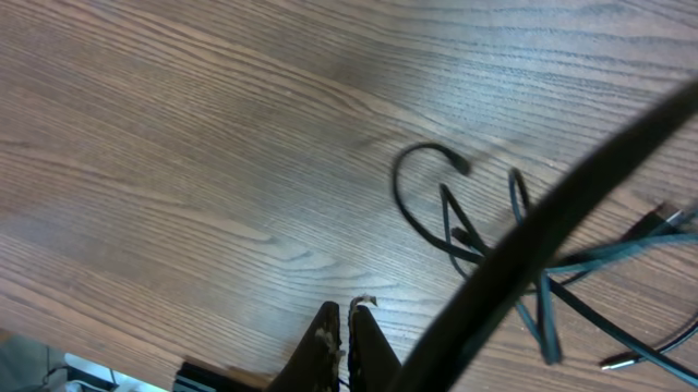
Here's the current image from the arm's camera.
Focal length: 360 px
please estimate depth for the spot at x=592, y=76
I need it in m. 0.274 m
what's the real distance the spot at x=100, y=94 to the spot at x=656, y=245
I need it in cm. 52.5 cm
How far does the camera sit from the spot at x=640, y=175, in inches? 11.5 in
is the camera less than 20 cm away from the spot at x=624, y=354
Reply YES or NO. NO
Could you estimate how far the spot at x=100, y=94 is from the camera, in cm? 33.3 cm
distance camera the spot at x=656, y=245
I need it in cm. 30.8 cm
